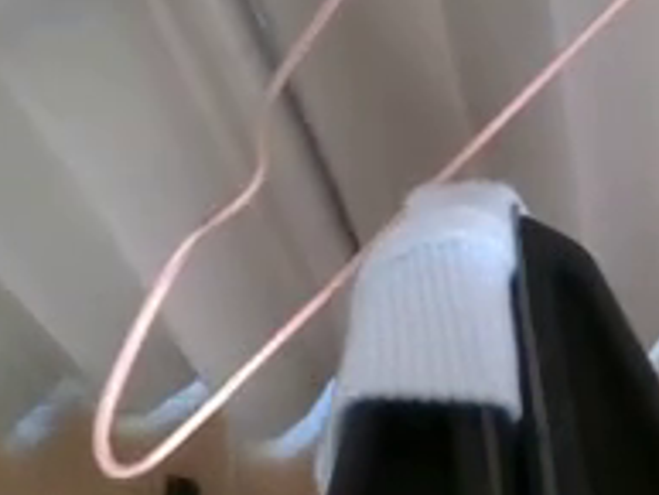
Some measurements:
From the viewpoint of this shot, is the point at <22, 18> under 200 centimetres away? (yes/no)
yes
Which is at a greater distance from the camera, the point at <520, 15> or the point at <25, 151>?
point at <25, 151>
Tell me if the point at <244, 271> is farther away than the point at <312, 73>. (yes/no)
yes
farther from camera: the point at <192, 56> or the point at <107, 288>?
point at <107, 288>
